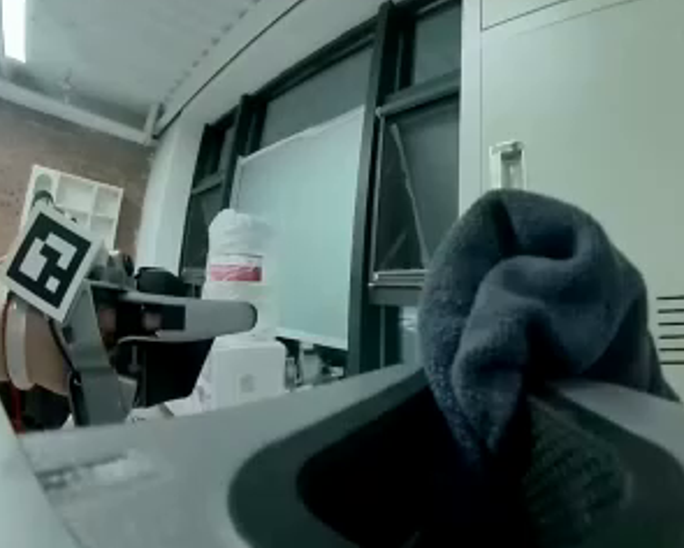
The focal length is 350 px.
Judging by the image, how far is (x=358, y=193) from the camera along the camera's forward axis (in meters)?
1.567

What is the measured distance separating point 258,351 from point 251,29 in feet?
7.156

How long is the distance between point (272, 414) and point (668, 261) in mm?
307

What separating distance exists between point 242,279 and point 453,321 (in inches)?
53.04

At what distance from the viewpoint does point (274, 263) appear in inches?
57.95

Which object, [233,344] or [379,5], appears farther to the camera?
[379,5]

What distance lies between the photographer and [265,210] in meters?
2.514

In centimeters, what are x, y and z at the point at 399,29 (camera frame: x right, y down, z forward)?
(23.5, -131.7, 160.9)

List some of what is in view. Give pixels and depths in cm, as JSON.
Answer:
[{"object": "cloth", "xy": [518, 291], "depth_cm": 8.3}]

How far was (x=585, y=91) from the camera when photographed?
259 mm

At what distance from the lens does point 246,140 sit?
297.7 centimetres

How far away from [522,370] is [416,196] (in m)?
1.469

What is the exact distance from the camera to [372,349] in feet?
5.089

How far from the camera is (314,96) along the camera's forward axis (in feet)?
7.566

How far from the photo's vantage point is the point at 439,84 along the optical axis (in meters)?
1.260

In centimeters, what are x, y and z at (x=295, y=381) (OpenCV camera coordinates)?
(-29.6, 65.7, 228.1)

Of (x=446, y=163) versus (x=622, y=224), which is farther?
(x=446, y=163)

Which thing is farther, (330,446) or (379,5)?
(379,5)
